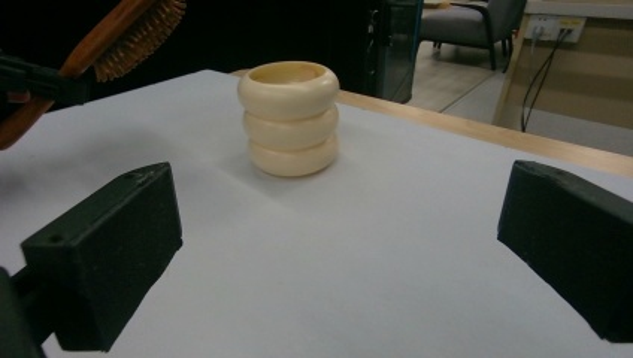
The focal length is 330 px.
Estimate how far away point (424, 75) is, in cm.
292.9
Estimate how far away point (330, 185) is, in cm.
33.4
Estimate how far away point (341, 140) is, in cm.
41.6
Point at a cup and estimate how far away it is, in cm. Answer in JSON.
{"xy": [290, 117], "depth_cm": 30.4}
